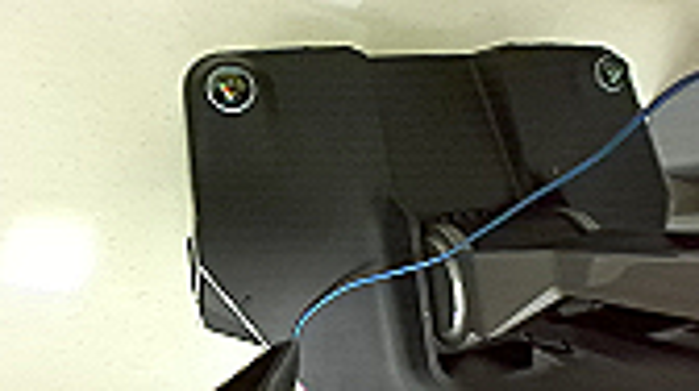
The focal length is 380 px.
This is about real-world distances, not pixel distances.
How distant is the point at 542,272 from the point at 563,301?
0.145ft

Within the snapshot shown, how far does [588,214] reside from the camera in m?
0.499

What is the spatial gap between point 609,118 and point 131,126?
778 millimetres

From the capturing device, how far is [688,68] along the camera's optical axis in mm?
852

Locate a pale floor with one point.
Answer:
[93,210]

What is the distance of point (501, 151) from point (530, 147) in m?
0.038

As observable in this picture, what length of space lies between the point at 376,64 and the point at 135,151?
0.457 m

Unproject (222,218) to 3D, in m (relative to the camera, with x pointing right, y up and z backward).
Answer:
(-0.137, -0.025, -0.407)

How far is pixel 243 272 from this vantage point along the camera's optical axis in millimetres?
399

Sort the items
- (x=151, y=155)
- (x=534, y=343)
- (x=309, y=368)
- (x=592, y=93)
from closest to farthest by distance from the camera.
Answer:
1. (x=534, y=343)
2. (x=309, y=368)
3. (x=592, y=93)
4. (x=151, y=155)

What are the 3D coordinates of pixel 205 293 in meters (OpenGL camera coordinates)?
(-0.150, -0.102, -0.393)

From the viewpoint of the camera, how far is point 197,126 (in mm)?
418

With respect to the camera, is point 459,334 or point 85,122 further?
point 85,122

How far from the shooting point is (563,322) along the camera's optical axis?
0.917ft

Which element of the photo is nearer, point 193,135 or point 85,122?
point 193,135

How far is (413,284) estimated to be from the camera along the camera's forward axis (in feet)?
1.255

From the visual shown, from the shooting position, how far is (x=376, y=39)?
2.606 ft

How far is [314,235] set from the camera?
0.415 meters
